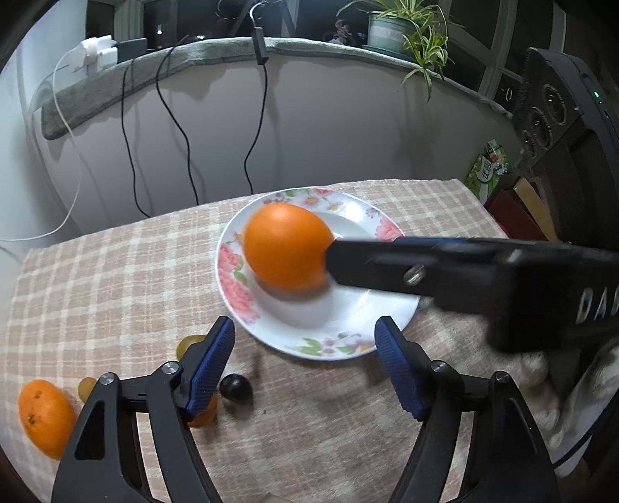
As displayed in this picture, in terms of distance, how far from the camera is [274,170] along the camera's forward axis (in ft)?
1.541

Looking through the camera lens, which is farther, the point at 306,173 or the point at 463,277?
the point at 306,173

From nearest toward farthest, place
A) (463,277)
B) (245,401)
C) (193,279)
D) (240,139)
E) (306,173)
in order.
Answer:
(463,277) < (245,401) < (193,279) < (240,139) < (306,173)

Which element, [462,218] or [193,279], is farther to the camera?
[462,218]

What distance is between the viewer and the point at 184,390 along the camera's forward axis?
0.065 meters

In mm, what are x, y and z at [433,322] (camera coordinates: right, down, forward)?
(125, 63, 202)

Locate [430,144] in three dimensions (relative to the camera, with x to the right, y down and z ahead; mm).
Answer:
(338, -304, 530)

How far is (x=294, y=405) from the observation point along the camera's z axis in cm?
14.8

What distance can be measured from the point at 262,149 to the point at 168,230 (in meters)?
0.266

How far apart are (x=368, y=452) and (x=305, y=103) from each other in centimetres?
49.1

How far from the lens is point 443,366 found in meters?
0.073

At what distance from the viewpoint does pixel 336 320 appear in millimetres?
189

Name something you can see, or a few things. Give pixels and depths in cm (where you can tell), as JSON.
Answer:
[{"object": "mandarin", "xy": [45, 418]}, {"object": "checked cloth", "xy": [116, 279], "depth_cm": 18.9}, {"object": "floral plate", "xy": [321, 341], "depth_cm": 16.0}]

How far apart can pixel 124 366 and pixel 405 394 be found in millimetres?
207

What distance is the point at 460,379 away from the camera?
64 millimetres

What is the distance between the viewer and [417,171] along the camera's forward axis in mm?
601

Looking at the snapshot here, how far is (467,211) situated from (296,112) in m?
0.350

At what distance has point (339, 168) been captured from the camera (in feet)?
1.697
